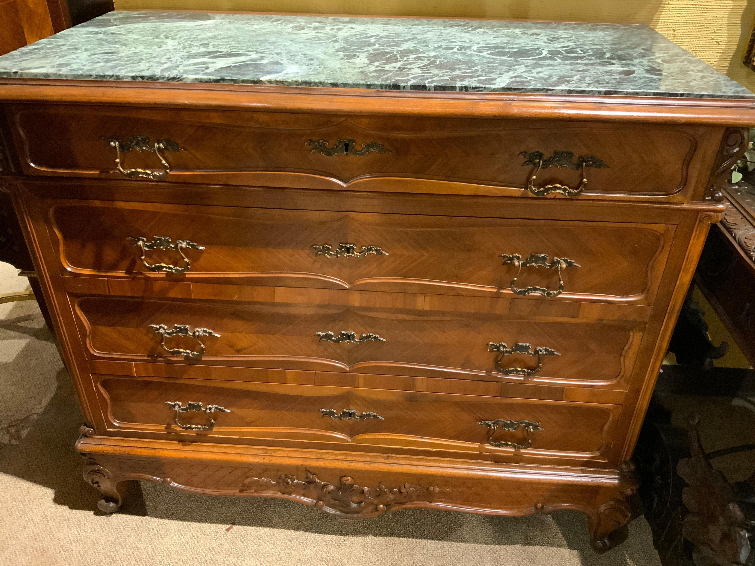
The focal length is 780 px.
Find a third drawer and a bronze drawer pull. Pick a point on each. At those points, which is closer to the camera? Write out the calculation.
Third drawer: pixel (361, 339), depth ≈ 142.8 cm
Bronze drawer pull: pixel (560, 164), depth ≈ 122.8 cm
Compare the depths: 122.8 < 142.8
Closer to the camera: bronze drawer pull
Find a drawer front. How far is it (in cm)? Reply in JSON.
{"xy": [362, 152], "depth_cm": 124.2}
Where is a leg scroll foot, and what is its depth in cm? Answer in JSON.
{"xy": [610, 521], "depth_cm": 157.1}
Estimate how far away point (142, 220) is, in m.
1.345
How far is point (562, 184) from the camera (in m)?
1.248
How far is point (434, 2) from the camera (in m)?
1.625
